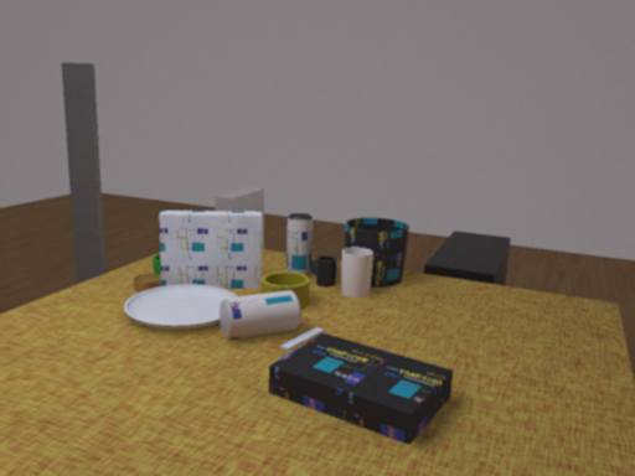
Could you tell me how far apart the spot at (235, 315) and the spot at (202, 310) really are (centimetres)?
16

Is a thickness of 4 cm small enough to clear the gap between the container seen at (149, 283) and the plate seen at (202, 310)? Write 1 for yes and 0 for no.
0

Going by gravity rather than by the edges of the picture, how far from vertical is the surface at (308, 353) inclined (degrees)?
90

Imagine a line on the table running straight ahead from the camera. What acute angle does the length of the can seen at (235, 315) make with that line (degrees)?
64

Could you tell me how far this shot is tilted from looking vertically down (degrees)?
76

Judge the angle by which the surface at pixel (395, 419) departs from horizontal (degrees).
90

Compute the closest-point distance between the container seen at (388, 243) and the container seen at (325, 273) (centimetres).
3

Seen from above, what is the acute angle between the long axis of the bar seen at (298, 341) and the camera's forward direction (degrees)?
36

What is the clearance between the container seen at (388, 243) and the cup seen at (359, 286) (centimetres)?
1

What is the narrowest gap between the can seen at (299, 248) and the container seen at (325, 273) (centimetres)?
3

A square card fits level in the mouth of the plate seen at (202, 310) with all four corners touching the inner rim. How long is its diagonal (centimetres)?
19

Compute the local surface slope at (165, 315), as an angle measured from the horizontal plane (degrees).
0

